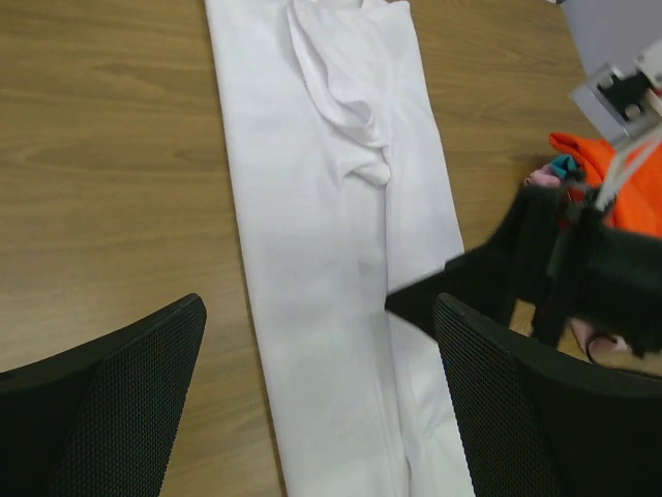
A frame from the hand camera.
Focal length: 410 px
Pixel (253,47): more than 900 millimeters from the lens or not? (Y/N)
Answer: N
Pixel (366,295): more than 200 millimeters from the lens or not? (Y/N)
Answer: Y
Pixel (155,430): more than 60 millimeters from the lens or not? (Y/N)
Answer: Y
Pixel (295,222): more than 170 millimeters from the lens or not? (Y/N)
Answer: Y
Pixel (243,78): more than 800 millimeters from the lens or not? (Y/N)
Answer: N
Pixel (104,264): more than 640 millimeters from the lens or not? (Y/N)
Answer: N
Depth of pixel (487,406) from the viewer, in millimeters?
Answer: 99 millimeters
